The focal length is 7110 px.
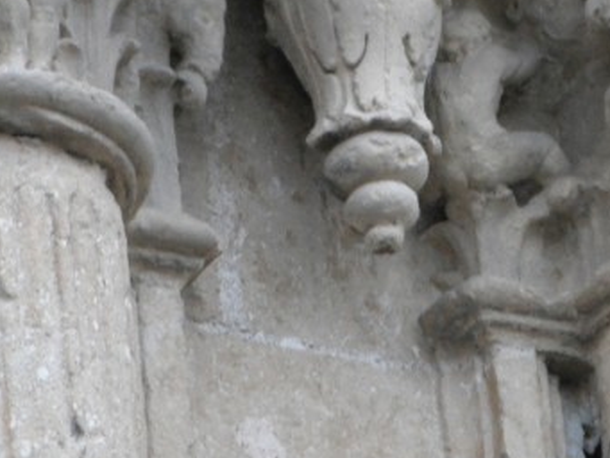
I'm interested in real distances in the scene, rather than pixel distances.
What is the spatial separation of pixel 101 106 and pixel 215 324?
0.90m

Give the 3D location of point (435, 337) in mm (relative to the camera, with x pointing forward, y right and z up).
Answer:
(10964, 201, -167)

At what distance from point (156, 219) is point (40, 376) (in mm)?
1082

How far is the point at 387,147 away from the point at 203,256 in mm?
324

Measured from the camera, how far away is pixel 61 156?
980 centimetres

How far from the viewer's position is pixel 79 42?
32.8 ft

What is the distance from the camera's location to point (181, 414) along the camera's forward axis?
33.7ft

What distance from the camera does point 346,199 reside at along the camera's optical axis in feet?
34.9

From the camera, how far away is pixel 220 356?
10.6 m

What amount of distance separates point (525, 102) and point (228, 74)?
52 cm

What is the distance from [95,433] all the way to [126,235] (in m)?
0.84

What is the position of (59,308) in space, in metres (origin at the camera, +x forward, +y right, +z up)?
(9.51, -0.33, -0.11)

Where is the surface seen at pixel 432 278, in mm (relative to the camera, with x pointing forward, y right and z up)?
(11097, 198, -77)

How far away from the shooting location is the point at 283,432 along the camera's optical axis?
10.6 metres

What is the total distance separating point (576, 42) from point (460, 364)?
588 mm

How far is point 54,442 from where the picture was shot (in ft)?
30.5

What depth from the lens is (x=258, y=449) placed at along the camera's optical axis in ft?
34.5

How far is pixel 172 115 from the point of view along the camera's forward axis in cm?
1074
